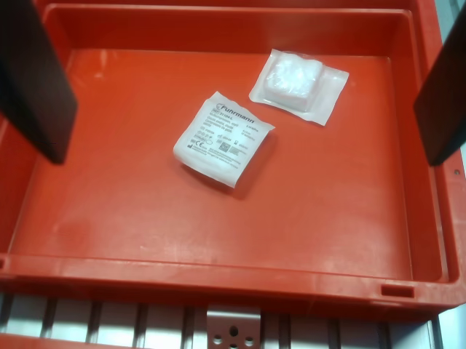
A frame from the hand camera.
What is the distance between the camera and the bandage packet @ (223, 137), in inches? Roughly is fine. 16 inches or so.
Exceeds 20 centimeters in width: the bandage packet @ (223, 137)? Nope
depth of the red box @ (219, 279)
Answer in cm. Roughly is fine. The depth is 31 centimeters.
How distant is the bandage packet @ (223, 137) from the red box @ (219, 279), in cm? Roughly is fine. 15 centimeters or so.
